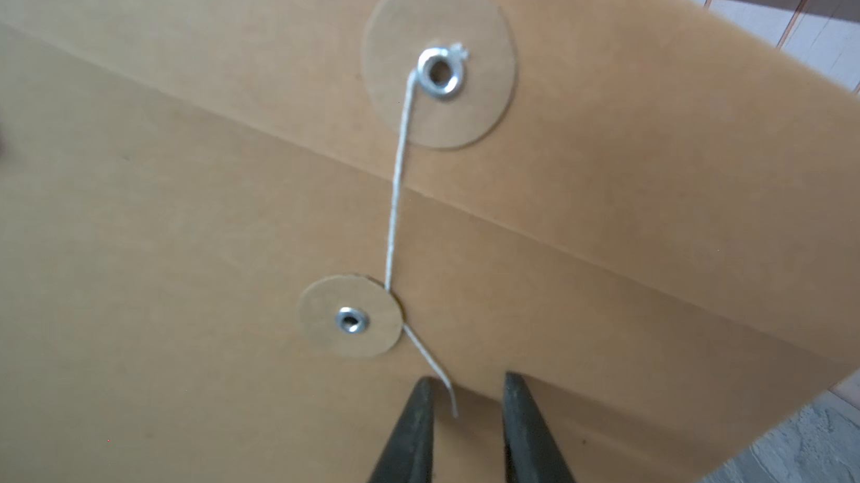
**Question:** What lateral correction lines the TCP up with the round disc @ [337, 292]? Report lengths in cm. No need to be exact.
**Answer:** 3 cm to the left.

**Question:** Using the camera on the wrist, should the hand be nudged up or down to point right at the round disc @ [337, 292]?
**Answer:** Up.

